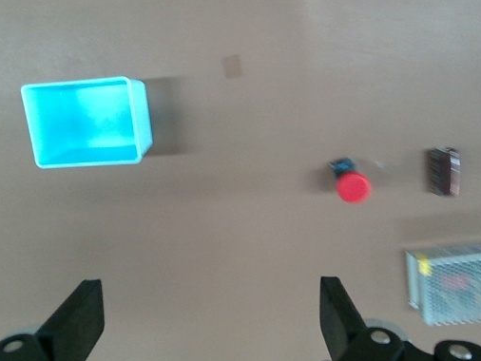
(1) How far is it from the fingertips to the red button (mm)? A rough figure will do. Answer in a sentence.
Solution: The straight-line distance between the gripper tips and the red button is 321mm.
